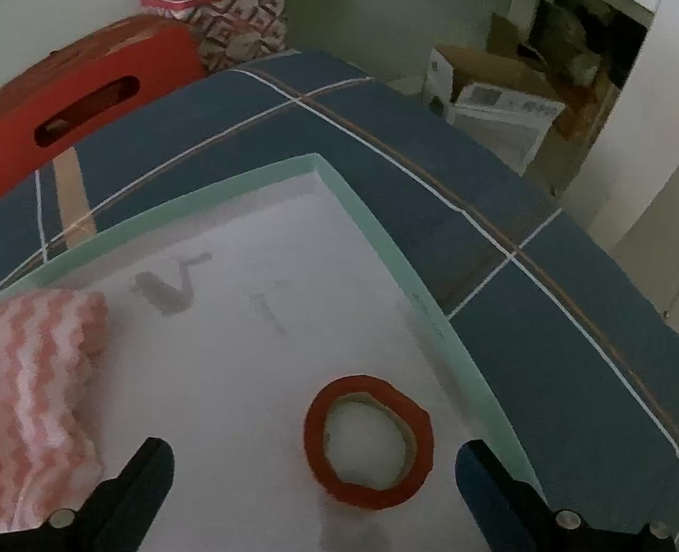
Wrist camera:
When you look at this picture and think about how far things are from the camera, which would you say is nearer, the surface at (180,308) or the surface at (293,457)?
the surface at (293,457)
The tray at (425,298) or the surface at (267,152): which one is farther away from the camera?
the surface at (267,152)
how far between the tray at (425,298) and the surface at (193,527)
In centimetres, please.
15.0 centimeters
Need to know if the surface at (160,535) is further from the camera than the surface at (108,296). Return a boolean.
false
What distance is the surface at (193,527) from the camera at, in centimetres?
12.5 centimeters
